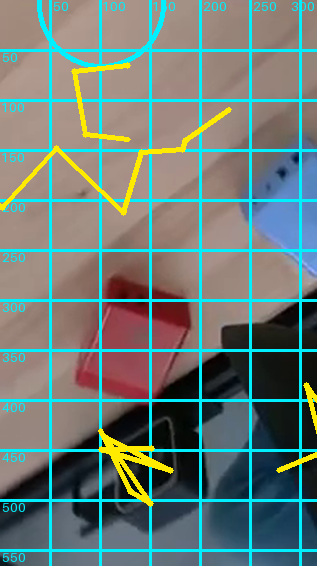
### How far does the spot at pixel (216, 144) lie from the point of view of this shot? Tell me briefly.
Close to 24.8 cm.

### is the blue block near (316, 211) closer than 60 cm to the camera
yep

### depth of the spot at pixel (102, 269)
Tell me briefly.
28.5 cm, roughly.

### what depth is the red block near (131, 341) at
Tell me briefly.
I'd estimate 27.8 cm.

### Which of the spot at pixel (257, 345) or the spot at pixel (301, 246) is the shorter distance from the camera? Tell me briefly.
The spot at pixel (257, 345), I think.

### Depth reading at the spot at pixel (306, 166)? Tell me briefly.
That's 22.8 cm.

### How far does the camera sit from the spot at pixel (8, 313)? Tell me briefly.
The spot at pixel (8, 313) sits about 30.0 cm away.

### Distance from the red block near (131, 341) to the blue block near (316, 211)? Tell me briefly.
It's about 11.2 cm.

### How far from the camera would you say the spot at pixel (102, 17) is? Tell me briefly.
It's roughly 21.5 cm from the lens.

